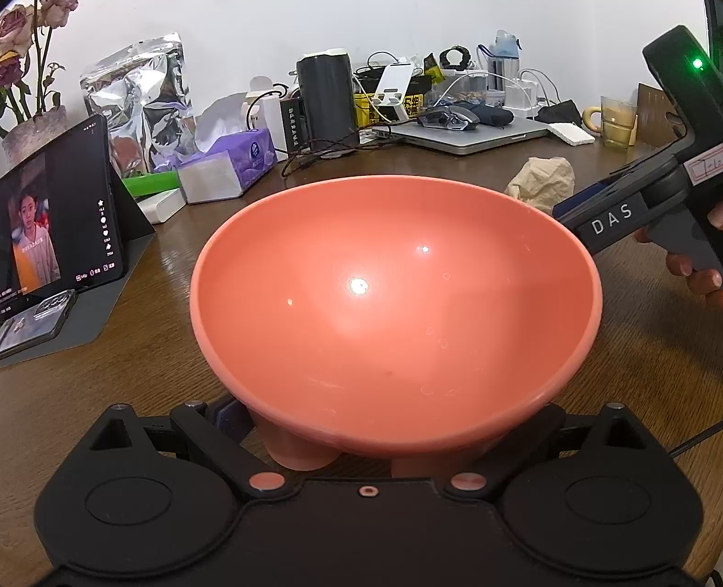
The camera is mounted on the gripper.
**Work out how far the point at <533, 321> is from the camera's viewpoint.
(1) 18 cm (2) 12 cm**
(2) 12 cm

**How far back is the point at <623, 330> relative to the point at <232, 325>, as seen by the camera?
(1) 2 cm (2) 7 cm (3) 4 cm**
(2) 7 cm

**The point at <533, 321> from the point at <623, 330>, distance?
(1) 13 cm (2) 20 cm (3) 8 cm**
(1) 13 cm

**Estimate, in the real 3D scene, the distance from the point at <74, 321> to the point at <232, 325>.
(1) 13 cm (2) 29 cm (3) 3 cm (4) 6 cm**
(2) 29 cm

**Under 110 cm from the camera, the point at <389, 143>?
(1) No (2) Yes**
(2) Yes

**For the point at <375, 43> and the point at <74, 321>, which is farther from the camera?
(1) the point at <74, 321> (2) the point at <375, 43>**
(2) the point at <375, 43>

